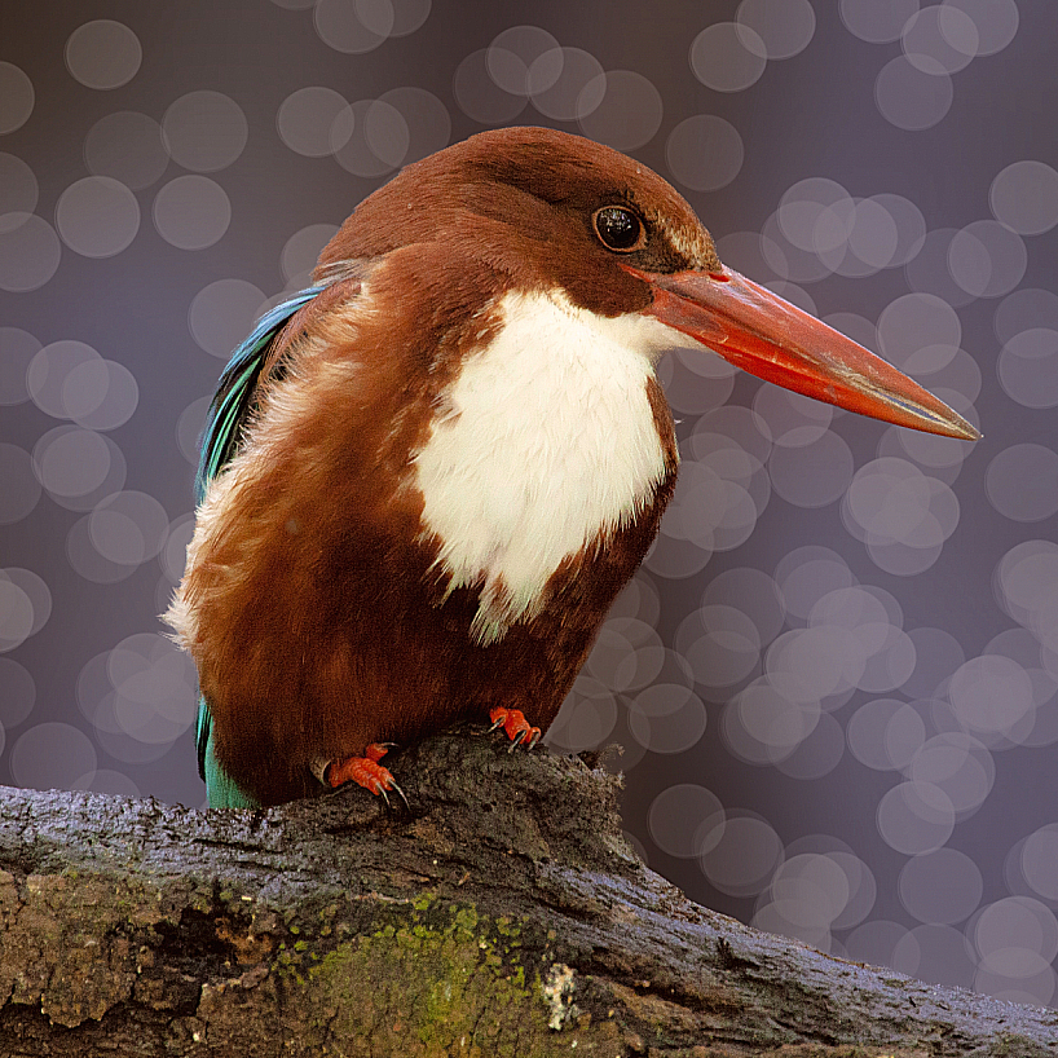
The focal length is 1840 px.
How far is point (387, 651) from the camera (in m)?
0.349
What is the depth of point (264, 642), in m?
0.349
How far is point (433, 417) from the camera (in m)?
0.339
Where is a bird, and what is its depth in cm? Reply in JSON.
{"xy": [462, 458], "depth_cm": 34.0}
